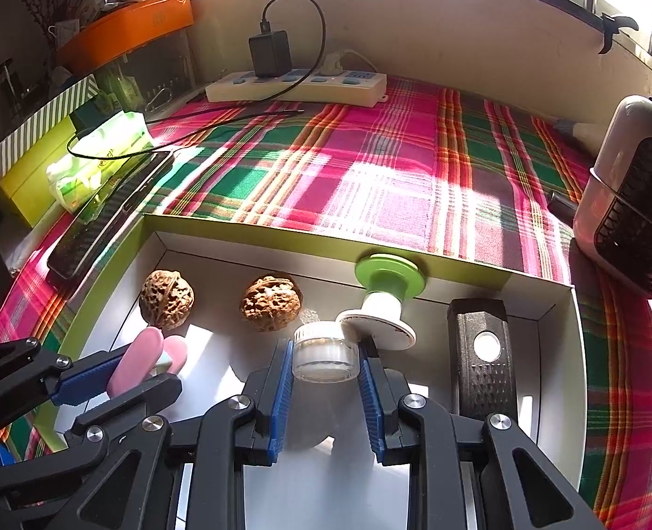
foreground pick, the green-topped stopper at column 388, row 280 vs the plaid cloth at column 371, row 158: the green-topped stopper
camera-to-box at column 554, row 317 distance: 10.9 cm
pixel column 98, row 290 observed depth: 12.2 cm
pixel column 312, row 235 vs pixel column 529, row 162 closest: pixel column 312, row 235
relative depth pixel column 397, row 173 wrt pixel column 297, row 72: -12.5 cm
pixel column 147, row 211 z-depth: 20.9 cm
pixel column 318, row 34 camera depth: 34.6 cm
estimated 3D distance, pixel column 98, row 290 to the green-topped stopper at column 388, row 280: 15.3 cm
